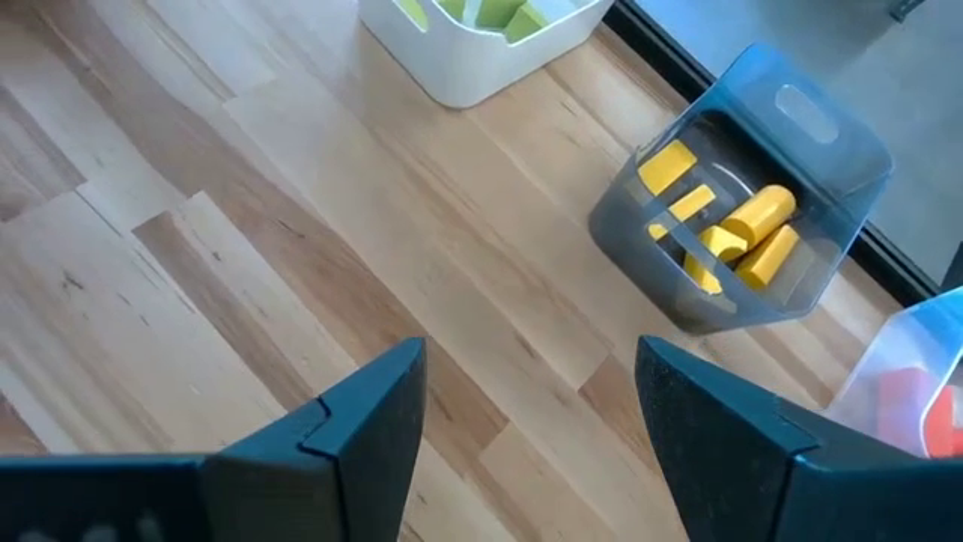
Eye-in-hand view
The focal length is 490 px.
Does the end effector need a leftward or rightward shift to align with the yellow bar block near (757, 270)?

right

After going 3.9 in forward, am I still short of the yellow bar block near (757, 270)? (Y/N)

Y

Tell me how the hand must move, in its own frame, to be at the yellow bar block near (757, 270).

7.1 in to the right; 2.6 in down; 9.1 in forward

